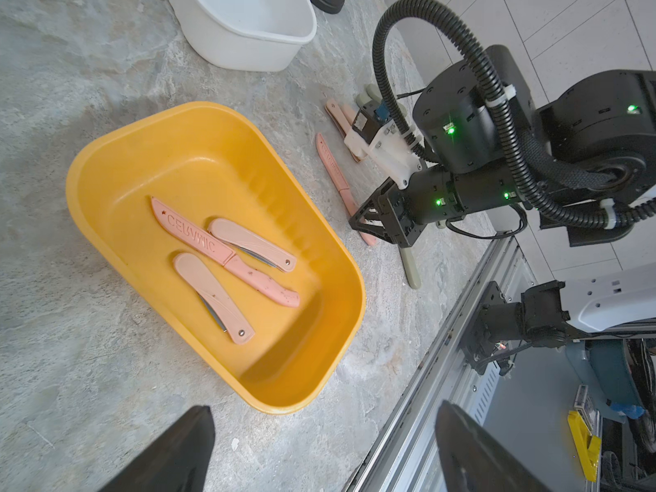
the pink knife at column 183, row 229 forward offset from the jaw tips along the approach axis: 18 centimeters
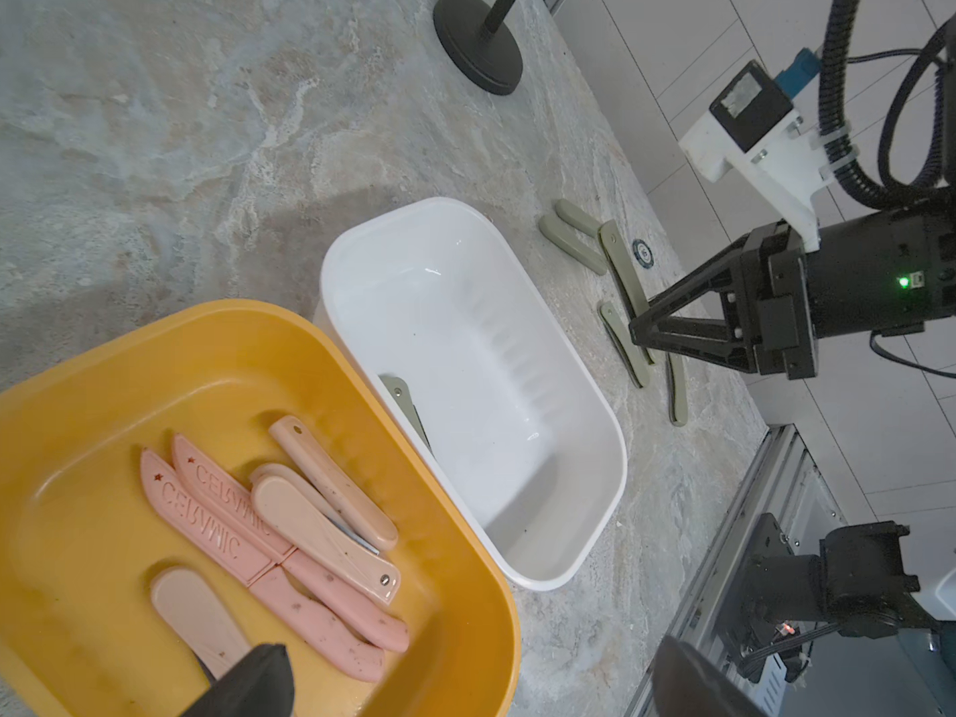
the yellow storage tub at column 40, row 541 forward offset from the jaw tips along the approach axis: 9 centimeters
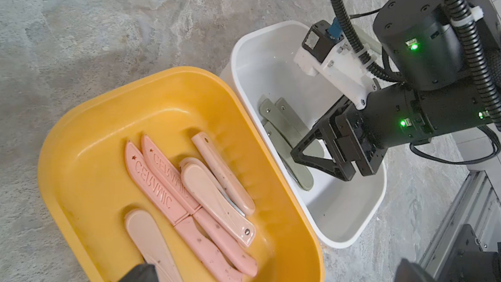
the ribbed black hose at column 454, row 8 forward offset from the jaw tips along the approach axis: 11 centimeters
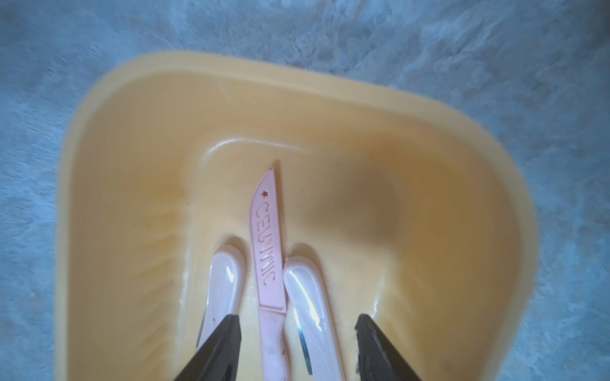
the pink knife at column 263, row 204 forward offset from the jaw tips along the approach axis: 5 centimeters
